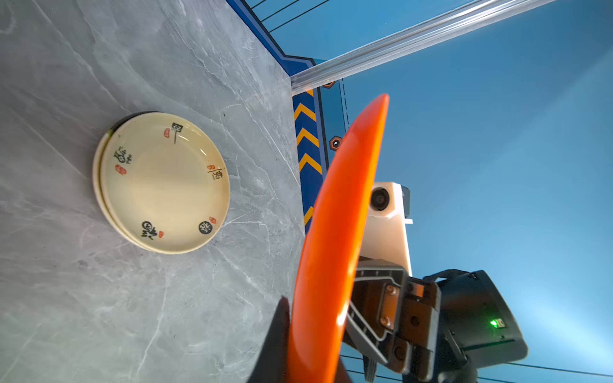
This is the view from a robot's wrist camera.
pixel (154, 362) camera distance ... 0.225 m
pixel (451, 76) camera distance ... 0.553 m
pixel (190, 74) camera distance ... 0.319 m
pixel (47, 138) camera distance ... 0.176 m
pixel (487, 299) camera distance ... 0.186 m
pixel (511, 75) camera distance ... 0.503 m
